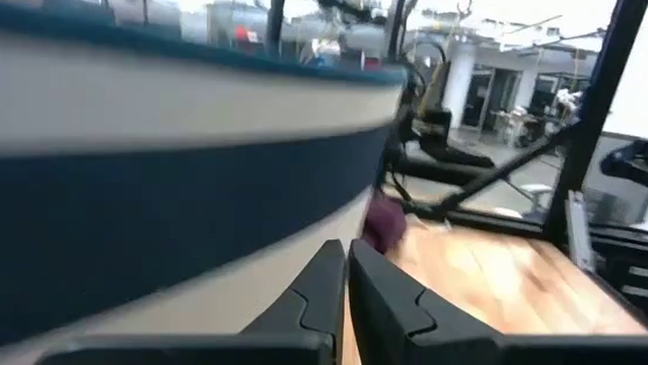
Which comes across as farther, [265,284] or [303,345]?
[265,284]

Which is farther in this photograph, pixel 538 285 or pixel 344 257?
pixel 538 285

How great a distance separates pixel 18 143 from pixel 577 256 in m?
0.797

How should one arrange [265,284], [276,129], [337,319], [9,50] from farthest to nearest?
[265,284] > [276,129] > [9,50] > [337,319]

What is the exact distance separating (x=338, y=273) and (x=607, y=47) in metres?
0.805

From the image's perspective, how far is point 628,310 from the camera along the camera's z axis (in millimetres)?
526

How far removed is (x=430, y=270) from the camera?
0.558 metres

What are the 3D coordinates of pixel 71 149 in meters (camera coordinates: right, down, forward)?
(-0.071, -0.009, 0.103)

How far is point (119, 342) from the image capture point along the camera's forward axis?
1.32 inches

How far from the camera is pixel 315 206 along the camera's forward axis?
0.738ft

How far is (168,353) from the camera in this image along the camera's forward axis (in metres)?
0.034

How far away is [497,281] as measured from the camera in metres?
0.557

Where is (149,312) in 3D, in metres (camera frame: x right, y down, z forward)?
(-0.070, 0.052, 0.147)

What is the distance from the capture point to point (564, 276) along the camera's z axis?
24.07 inches

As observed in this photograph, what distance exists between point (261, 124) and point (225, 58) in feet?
0.112

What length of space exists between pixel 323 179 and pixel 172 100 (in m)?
0.113

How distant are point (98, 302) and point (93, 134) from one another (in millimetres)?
60

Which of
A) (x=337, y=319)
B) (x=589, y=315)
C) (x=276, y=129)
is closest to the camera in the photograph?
(x=337, y=319)

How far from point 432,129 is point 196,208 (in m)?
0.525

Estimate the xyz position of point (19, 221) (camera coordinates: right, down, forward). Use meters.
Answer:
(-0.084, 0.011, 0.099)

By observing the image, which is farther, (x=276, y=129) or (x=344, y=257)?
(x=276, y=129)

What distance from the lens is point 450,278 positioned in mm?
543

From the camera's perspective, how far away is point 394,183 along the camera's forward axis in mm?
927
